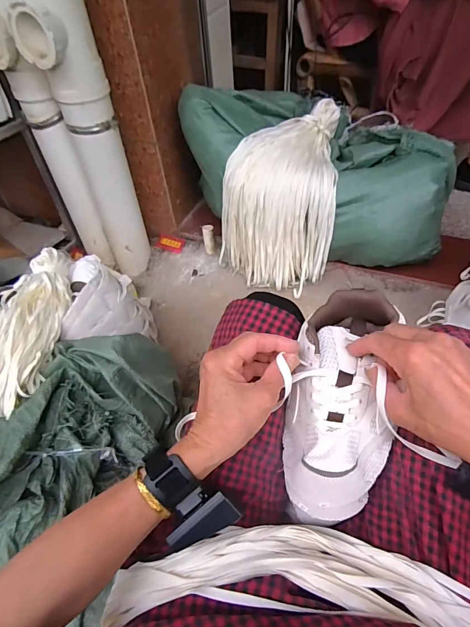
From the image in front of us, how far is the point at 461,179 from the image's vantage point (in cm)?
119.4

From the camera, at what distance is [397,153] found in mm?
892

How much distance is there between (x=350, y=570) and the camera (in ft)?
0.916

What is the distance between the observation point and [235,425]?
30.2cm

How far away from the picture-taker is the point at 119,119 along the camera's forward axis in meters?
0.986

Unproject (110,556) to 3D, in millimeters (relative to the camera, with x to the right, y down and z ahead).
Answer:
(-100, 198, 266)

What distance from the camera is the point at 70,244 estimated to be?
1.206m

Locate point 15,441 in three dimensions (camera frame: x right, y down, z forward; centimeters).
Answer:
(-33.1, 19.9, 53.6)

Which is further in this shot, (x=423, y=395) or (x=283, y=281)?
(x=283, y=281)

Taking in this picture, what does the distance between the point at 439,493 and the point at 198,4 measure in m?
1.146

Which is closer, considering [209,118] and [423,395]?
[423,395]

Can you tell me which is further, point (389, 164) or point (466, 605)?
point (389, 164)

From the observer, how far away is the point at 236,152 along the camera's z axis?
2.954ft

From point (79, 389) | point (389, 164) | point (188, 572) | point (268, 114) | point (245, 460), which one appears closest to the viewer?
point (188, 572)

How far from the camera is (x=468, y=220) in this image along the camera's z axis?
110.2 centimetres

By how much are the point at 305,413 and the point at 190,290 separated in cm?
75.5

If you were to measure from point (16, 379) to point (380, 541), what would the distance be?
2.018 feet

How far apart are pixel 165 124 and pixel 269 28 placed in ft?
1.771

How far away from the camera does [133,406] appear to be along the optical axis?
625mm

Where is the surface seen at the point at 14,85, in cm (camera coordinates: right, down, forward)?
(-46.8, -46.7, 90.1)

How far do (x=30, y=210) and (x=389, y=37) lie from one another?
1214mm

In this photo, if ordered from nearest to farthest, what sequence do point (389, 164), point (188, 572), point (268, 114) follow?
1. point (188, 572)
2. point (389, 164)
3. point (268, 114)

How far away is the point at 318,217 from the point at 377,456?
643 millimetres
